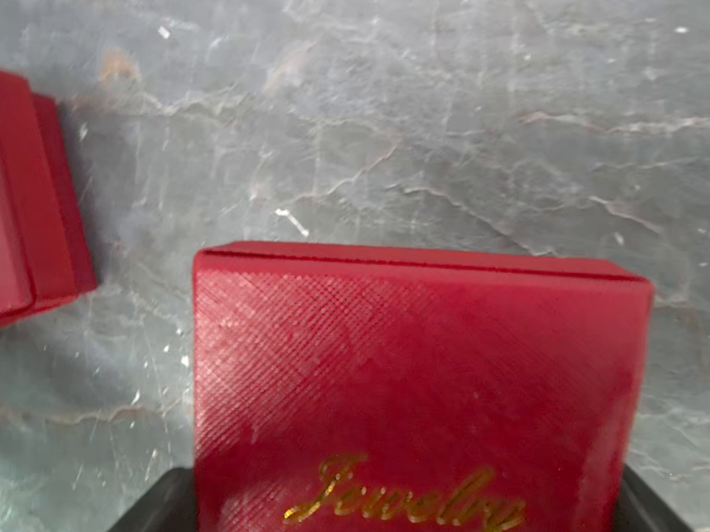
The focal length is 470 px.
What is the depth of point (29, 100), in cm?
18.3
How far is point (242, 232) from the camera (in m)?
0.182
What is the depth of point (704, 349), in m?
0.148
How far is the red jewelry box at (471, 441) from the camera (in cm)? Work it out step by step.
Actual size ≈ 7.9 cm
Opposite edges: (196, 441), (626, 441)
Size in the image = 626 - 196 = 430 px
Depth = focal length * actual size / size in the image = 470 * 7.9 / 430 = 8.6 cm
